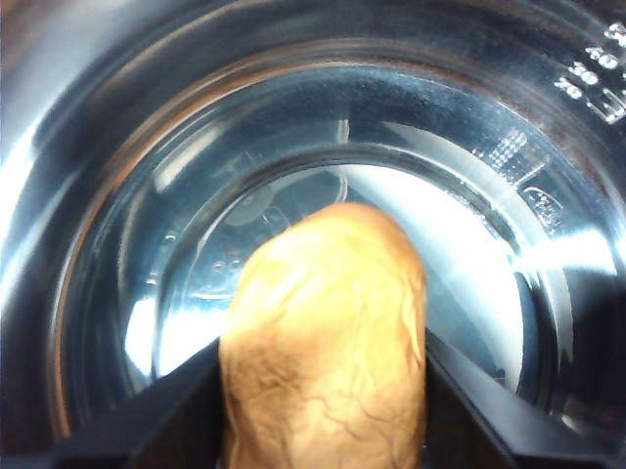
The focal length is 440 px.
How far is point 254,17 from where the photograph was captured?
0.118m

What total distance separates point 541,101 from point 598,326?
6.7cm

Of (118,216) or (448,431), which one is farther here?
(118,216)

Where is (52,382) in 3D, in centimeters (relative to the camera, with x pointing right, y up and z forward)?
(-8.5, -4.7, 13.9)

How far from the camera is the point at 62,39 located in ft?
0.342

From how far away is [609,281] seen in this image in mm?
123

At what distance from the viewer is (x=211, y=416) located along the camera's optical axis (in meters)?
0.098

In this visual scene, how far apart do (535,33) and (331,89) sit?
0.063m

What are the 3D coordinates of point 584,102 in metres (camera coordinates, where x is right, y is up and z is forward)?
(0.065, 0.032, 0.110)

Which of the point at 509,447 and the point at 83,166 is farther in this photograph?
the point at 83,166

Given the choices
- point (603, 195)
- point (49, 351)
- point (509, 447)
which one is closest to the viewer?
point (509, 447)

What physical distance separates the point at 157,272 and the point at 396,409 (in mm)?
108

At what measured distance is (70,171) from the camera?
0.436 ft

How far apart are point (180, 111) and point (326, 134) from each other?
5.1cm

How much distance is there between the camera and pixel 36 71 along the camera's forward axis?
0.348 ft

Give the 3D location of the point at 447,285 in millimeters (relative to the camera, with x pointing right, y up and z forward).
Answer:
(47, -20, 164)

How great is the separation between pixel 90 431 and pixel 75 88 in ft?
0.286

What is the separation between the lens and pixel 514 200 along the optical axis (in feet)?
0.476

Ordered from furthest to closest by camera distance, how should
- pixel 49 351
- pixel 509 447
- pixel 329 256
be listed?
1. pixel 49 351
2. pixel 329 256
3. pixel 509 447

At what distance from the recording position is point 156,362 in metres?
0.161

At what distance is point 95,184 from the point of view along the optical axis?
141 millimetres

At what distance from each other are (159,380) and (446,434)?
2.40 inches

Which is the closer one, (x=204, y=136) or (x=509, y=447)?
(x=509, y=447)
